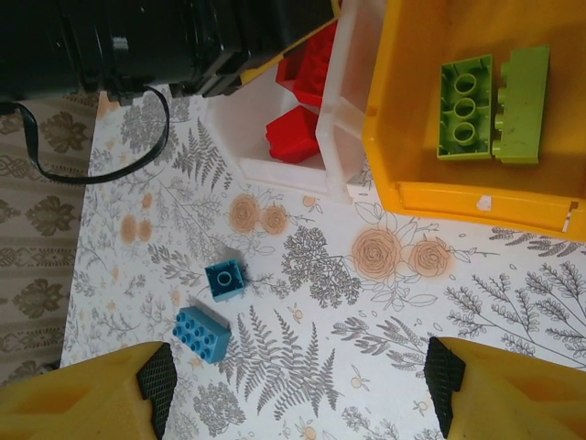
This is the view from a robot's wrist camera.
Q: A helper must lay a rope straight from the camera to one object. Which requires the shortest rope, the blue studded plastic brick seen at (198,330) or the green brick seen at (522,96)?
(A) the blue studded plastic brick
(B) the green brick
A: (B)
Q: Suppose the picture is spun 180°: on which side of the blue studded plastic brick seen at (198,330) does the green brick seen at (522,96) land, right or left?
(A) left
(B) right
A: (A)
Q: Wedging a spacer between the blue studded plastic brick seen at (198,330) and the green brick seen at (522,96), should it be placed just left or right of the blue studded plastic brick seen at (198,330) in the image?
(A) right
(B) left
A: (A)
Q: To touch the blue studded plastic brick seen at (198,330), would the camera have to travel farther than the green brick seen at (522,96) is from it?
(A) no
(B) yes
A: (B)
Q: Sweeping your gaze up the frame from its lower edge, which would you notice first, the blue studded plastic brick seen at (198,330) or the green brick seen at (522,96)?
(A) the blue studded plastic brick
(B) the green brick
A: (A)
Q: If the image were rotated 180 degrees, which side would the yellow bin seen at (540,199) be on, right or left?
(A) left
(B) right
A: (A)
